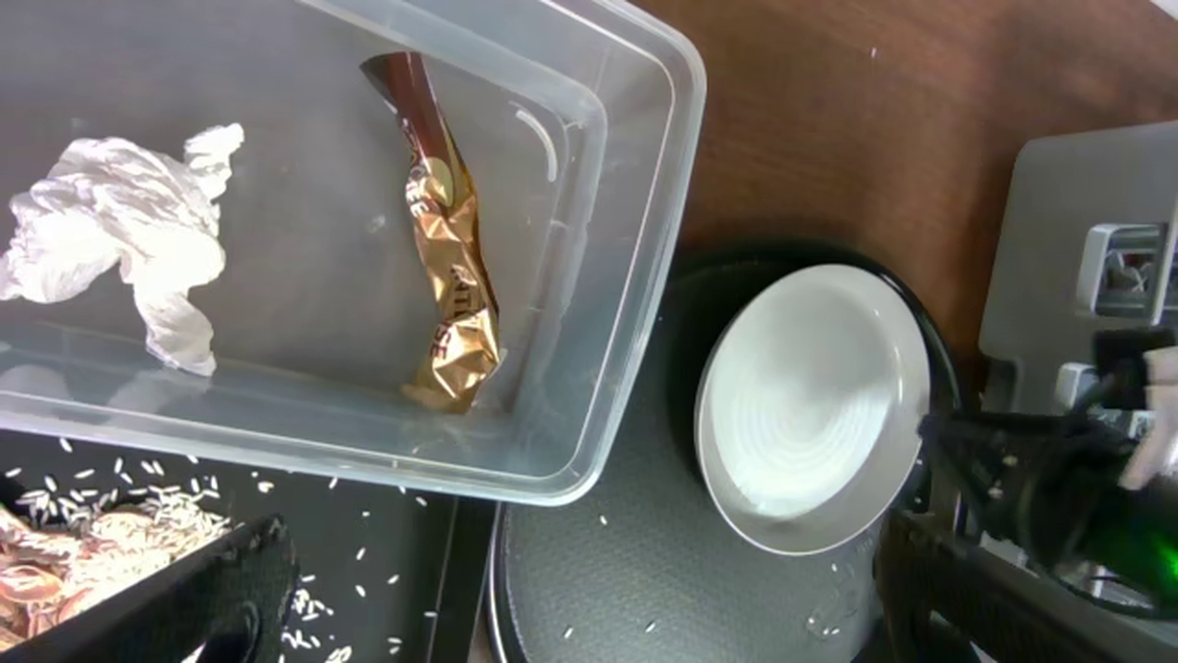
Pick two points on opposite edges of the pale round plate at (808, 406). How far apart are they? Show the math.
True size ≈ 18.7 cm
Edges: (773, 553), (848, 268)
Size in the image = √((848 - 773)² + (553 - 268)²) = 295 px
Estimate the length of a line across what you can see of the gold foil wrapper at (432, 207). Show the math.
True size ≈ 15.7 cm
Edges: (413, 51), (458, 411)
Size in the image = √((458 - 413)² + (411 - 51)²) = 363 px
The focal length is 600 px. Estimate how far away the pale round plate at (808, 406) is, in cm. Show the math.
Depth = focal length × true size / size in the image = 600 × 18.7 / 295 = 38.0 cm
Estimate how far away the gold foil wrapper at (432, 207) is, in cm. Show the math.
Depth = focal length × true size / size in the image = 600 × 15.7 / 363 = 26.0 cm
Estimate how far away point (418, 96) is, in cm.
24.8
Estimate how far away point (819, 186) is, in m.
0.390
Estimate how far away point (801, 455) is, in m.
0.399
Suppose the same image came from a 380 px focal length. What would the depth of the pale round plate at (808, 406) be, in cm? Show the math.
Depth = focal length × true size / size in the image = 380 × 18.7 / 295 = 24.1 cm
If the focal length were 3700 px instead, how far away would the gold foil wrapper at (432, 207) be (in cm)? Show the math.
Depth = focal length × true size / size in the image = 3700 × 15.7 / 363 = 160.0 cm
